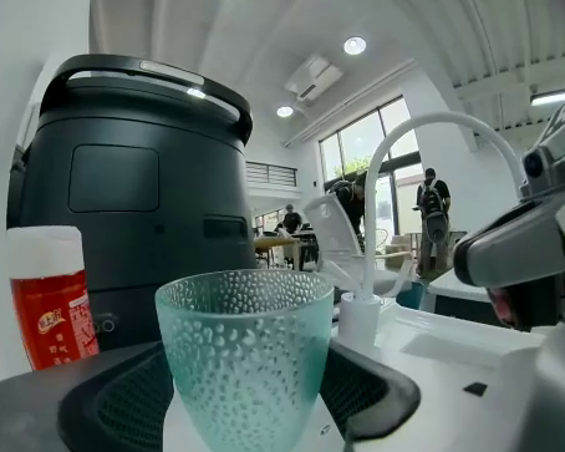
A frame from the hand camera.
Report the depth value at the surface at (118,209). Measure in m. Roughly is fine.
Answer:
0.24 meters
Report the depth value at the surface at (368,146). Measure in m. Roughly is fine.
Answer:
5.57 meters
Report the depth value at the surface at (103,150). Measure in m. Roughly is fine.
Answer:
0.22 meters
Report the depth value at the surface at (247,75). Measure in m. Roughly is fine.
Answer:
4.59 meters
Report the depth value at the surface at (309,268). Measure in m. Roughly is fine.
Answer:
1.47 meters
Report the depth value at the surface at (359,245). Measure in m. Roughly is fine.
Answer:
0.89 meters
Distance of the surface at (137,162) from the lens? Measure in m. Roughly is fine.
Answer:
0.26 meters
